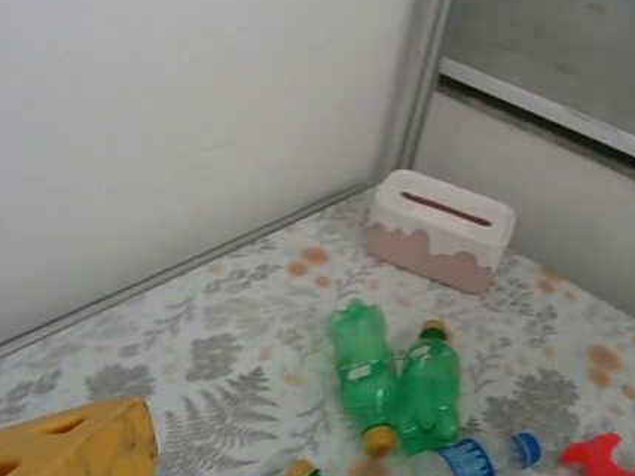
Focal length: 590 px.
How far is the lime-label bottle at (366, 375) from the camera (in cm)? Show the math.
Physical size ≈ 16.3 cm
Edge pixels: (354, 299), (380, 453)
Size in the image = √((380 − 354)² + (453 − 299)²) = 156 px
Depth = focal length × physical size ÷ size in the image = 590 × 16.3 ÷ 156 = 61.6 cm
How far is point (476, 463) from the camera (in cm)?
50.2
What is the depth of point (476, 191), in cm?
108.1
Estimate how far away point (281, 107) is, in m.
0.802
